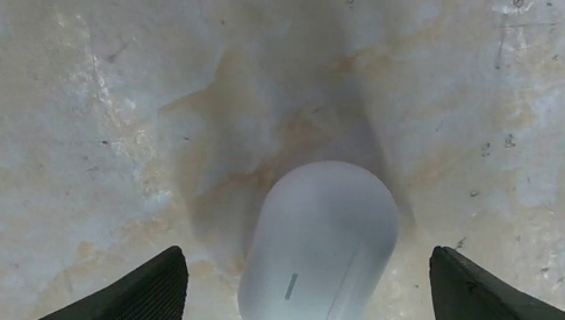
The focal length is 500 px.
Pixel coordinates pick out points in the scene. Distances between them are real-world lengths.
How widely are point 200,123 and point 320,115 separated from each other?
0.110 feet

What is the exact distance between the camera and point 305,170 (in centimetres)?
14.2

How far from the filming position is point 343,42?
0.131m

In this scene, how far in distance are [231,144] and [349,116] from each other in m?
0.034

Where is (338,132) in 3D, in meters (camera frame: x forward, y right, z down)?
(0.143, 0.016, -0.008)

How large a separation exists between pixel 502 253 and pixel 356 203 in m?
0.064

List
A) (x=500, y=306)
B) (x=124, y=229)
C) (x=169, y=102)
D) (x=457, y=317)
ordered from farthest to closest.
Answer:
(x=124, y=229)
(x=169, y=102)
(x=457, y=317)
(x=500, y=306)

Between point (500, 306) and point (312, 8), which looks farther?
point (312, 8)

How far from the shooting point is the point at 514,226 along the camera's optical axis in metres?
0.157

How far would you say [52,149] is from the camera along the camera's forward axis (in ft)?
0.482

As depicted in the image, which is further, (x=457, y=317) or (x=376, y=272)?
(x=376, y=272)

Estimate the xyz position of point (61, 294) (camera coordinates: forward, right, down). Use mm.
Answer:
(174, -76, 47)

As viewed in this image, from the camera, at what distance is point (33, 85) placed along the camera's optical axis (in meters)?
0.138

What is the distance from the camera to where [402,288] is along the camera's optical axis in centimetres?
17.0

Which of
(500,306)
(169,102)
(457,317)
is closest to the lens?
(500,306)

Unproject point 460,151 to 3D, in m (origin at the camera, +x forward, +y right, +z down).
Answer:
(0.145, 0.052, -0.002)

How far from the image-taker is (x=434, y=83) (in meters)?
0.135

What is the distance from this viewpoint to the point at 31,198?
15.5 cm

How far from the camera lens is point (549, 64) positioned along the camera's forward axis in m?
0.132

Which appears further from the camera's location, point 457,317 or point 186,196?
point 186,196

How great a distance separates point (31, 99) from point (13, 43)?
0.59 inches

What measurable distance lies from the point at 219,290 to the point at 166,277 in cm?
4.8
